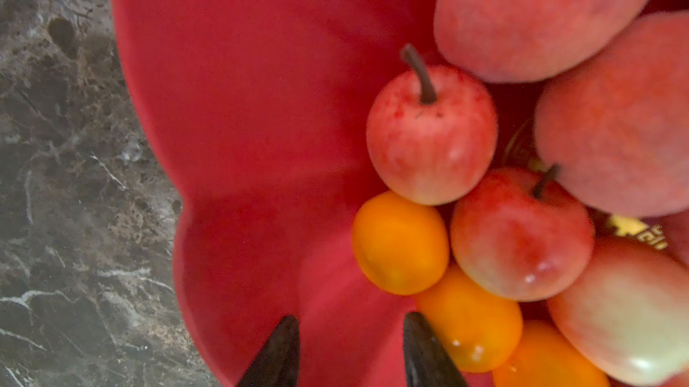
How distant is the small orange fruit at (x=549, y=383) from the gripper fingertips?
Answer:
6.2 cm
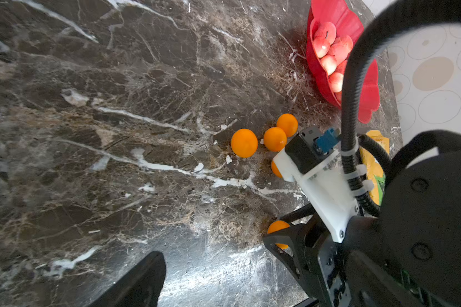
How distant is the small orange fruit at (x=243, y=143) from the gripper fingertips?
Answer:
14.1 cm
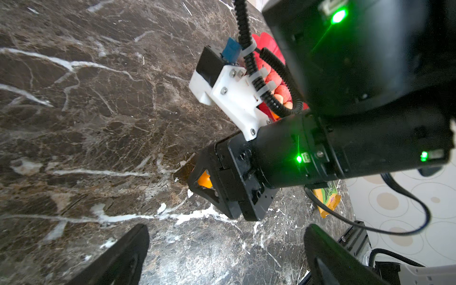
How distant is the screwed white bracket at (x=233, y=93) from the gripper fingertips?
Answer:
11.3 cm
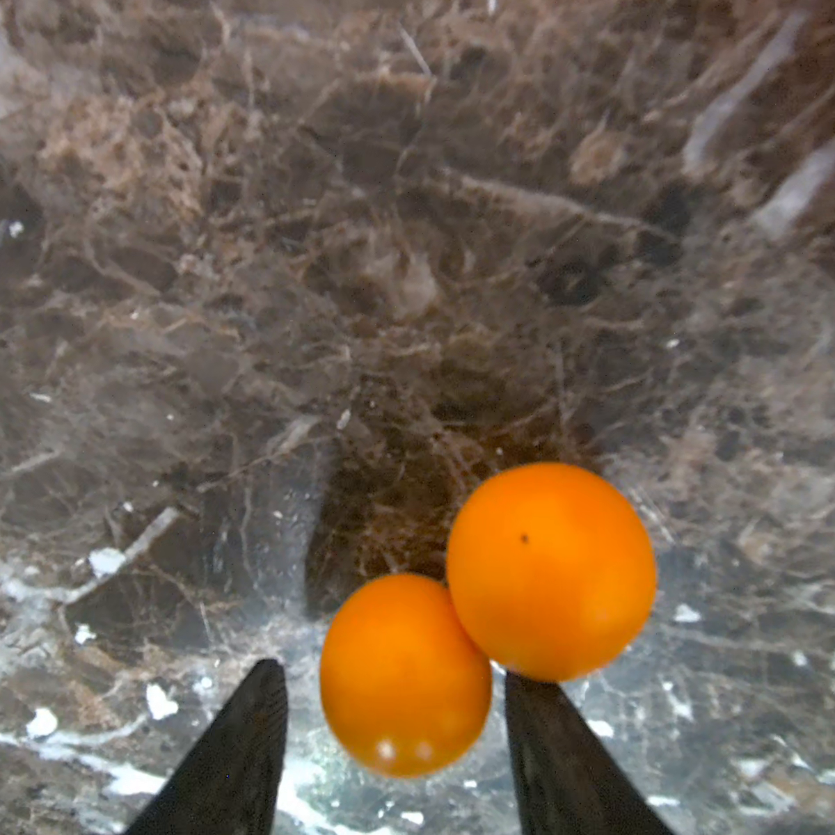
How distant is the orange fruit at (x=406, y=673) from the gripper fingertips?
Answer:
1.8 cm
